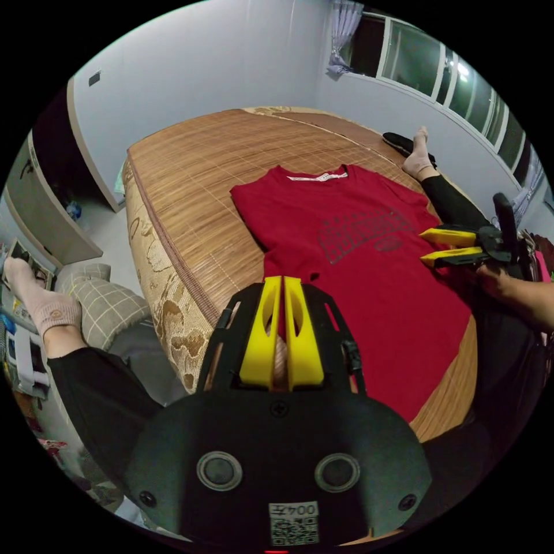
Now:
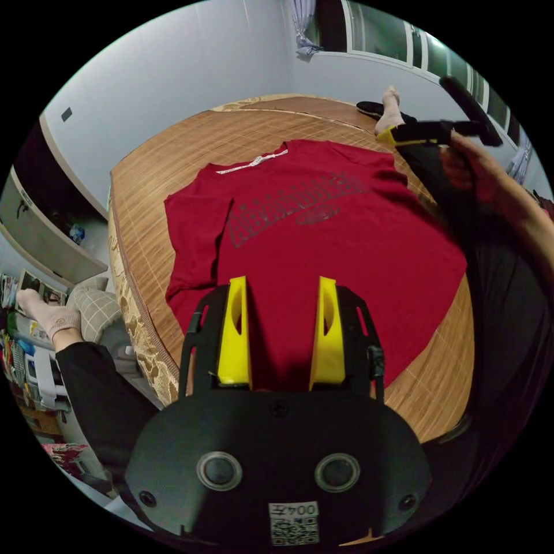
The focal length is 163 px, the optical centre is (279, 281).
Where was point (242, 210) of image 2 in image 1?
[326, 226]
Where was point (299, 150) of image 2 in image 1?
[357, 176]
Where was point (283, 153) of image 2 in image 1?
[343, 175]
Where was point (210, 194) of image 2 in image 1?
[287, 200]
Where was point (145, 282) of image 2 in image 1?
[215, 286]
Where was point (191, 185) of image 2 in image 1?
[258, 183]
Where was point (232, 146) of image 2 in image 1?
[286, 153]
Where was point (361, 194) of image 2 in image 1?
[412, 231]
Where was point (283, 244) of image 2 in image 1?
[371, 269]
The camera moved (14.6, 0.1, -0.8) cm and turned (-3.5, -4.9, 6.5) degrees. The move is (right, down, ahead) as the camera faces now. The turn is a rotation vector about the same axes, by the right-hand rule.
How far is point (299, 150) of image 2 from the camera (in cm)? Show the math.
Match in image 1: (357, 176)
Lens distortion: too large to triangulate
Depth ~ 30.9 cm
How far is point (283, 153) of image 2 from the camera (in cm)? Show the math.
Match in image 1: (343, 175)
Lens distortion: too large to triangulate
Depth ~ 31.4 cm
